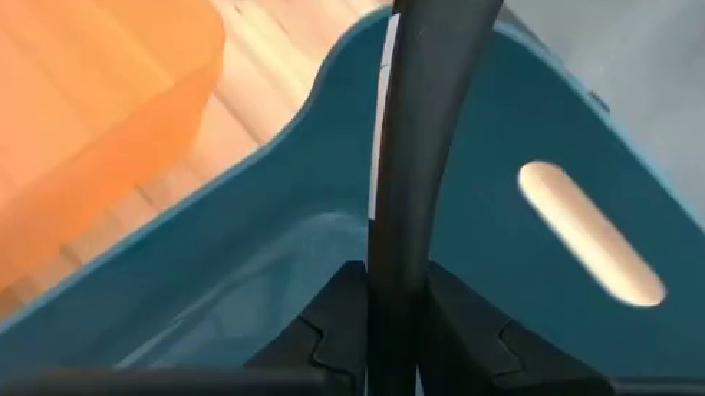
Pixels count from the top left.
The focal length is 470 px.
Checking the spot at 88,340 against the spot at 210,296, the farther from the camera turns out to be the spot at 210,296.
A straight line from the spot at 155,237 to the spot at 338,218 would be 97 mm long.
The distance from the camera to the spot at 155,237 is 136 mm.
